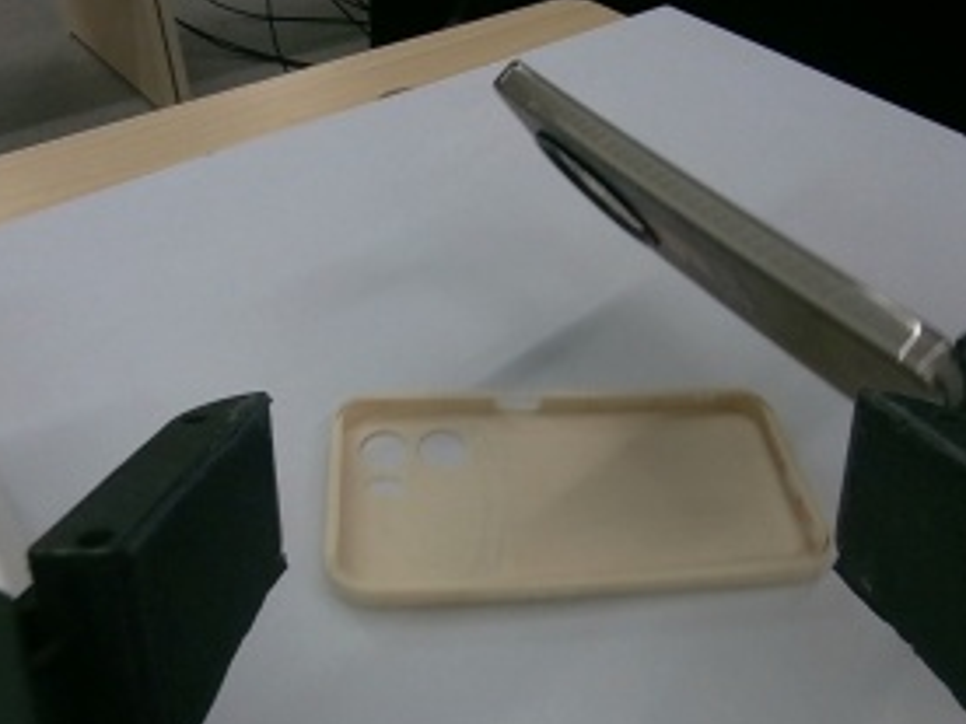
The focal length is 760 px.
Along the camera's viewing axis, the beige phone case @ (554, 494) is 27.2 centimetres out.
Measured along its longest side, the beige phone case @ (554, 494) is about 16.9 centimetres.
